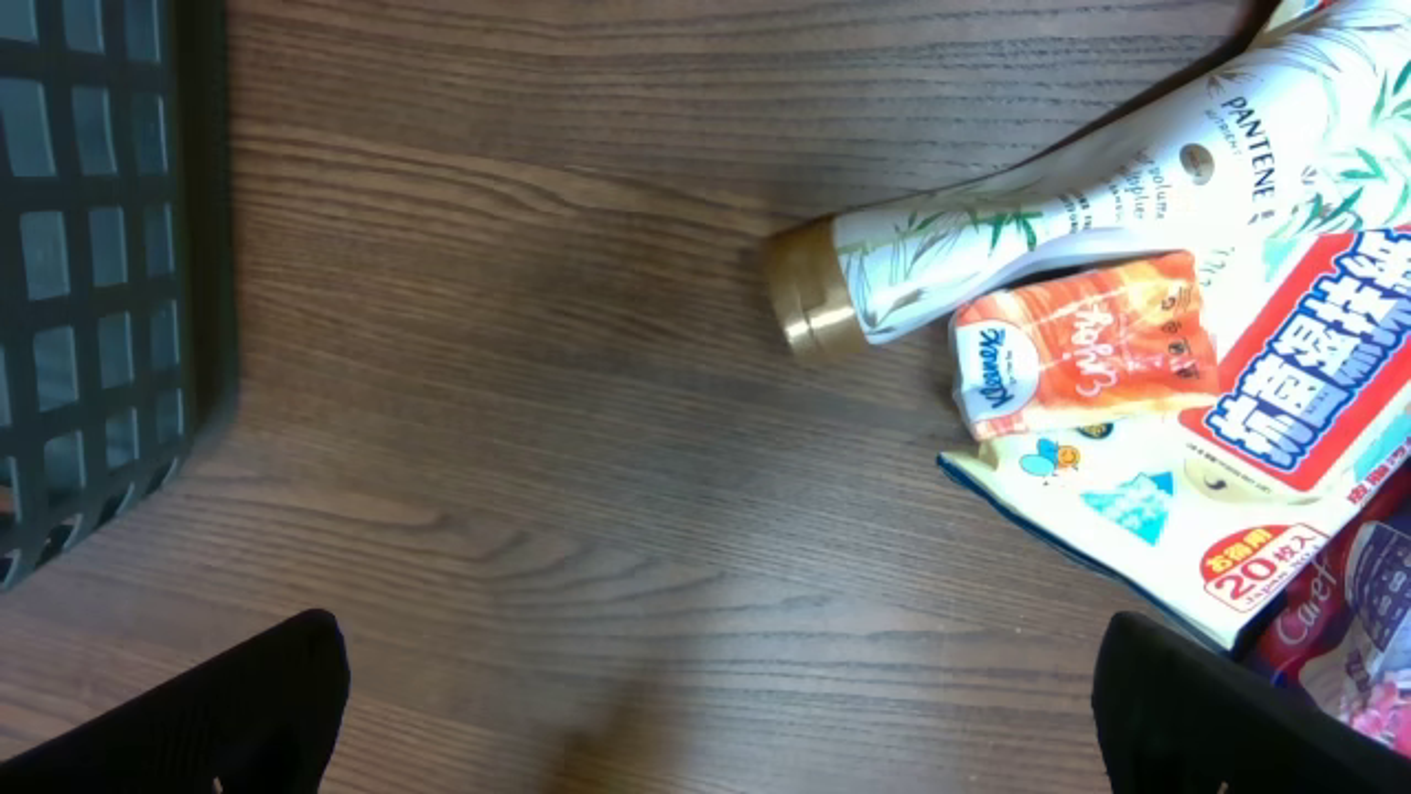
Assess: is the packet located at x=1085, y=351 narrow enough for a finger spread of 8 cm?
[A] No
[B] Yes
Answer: B
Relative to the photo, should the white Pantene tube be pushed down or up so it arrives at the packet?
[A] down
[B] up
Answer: A
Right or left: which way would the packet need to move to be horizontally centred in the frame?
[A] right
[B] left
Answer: B
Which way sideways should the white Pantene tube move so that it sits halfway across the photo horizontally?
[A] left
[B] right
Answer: A
